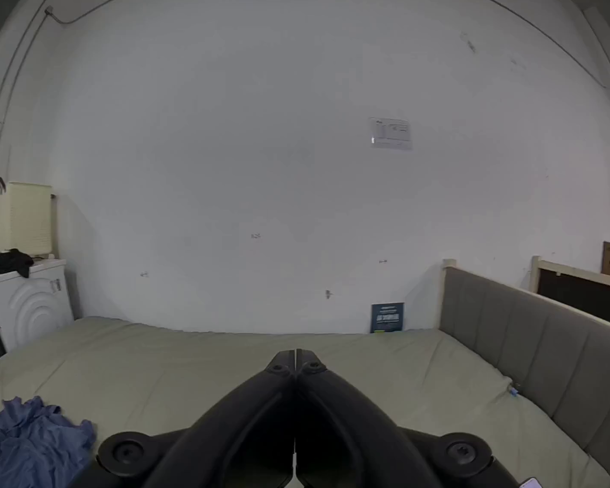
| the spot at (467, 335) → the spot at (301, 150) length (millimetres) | 1111 |
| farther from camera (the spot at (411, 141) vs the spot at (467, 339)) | spot at (411, 141) |
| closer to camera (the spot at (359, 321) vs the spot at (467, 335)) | spot at (467, 335) |
